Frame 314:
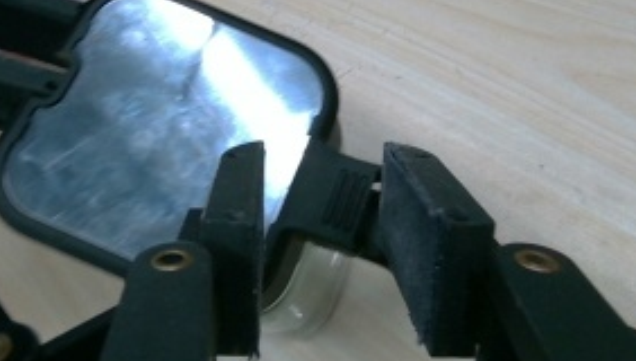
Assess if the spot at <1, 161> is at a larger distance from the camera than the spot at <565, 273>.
yes

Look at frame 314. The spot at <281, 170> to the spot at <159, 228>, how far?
36 millimeters

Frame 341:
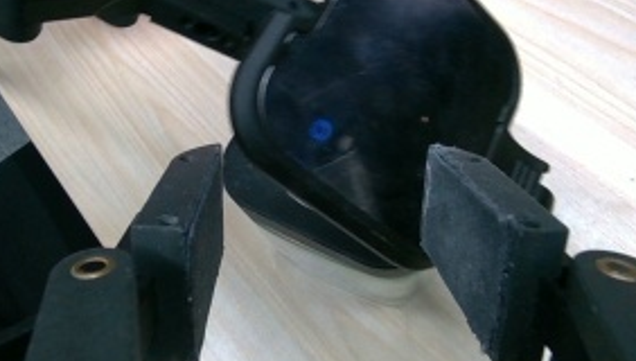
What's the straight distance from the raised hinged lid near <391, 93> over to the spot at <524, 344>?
81 millimeters

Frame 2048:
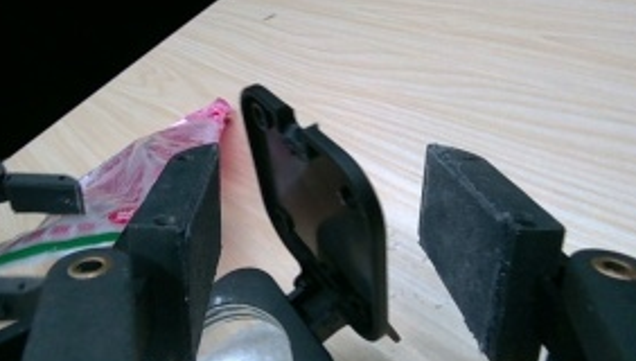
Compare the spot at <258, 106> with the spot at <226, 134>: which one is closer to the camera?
the spot at <258, 106>

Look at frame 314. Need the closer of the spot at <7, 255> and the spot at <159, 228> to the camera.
the spot at <159, 228>

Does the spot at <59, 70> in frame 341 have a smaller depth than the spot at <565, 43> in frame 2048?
yes

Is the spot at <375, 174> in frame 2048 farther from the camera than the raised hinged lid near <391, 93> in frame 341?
yes

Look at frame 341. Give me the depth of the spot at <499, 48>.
153 millimeters

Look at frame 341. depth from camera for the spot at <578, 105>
237 millimeters

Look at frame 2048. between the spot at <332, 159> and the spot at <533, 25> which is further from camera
the spot at <533, 25>

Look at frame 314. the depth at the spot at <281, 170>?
129 millimeters

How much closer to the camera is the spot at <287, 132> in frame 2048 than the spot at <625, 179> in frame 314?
55 millimeters

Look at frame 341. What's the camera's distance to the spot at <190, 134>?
263 millimeters

